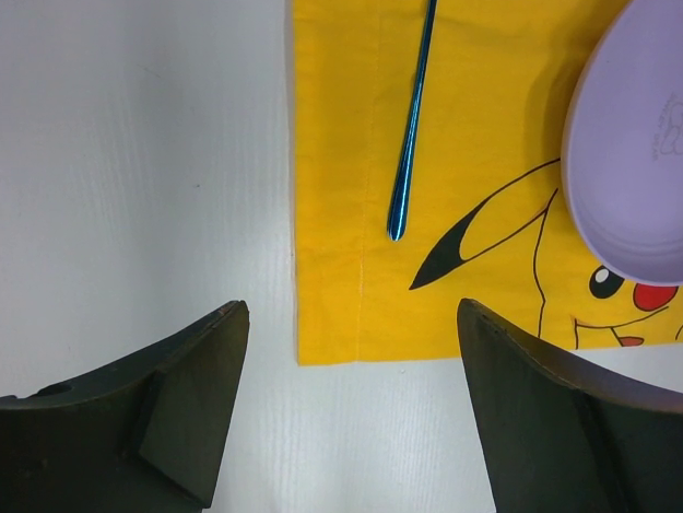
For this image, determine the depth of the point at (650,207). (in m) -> 0.276
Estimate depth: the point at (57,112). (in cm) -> 20.9
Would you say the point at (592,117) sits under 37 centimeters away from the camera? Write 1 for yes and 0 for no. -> 1
